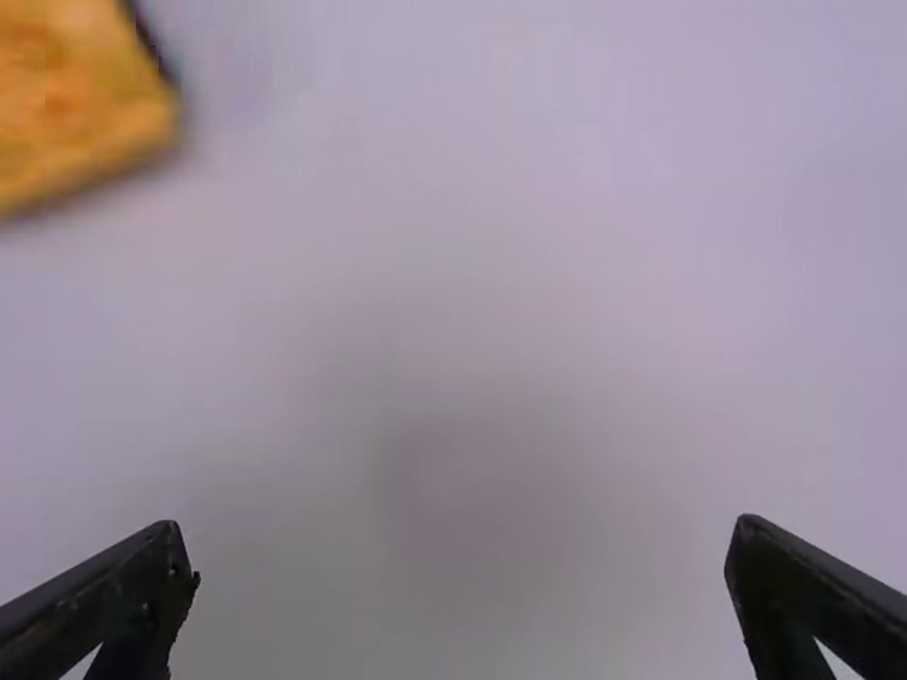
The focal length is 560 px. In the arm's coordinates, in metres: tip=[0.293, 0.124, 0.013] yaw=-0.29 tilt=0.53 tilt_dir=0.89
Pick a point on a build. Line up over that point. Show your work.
Build: at (71, 106)
Going straight down, the gripper lands at: (414, 484)
Gap right in the image ~ -0.073 m
Gap up in the image ~ 0.085 m
Image right, in the arm's axes = (cos(yaw), sin(yaw)) = (cos(-0.29), sin(-0.29)) = (0.958, -0.286)
Image up, in the arm's axes = (-sin(yaw), cos(yaw)) = (0.286, 0.958)
Move = gap right * image right + gap up * image up = -0.073 * (0.958, -0.286) + 0.085 * (0.286, 0.958) = (-0.046, 0.102) m
Target = tip + move = (0.293, 0.124) + (-0.046, 0.102) = (0.247, 0.226) m
Length of the move = sqrt((-0.046)**2 + 0.102**2) = 0.112 m
Lined up before the move (within 0.02 m)? 0.112 >= 0.02, so no
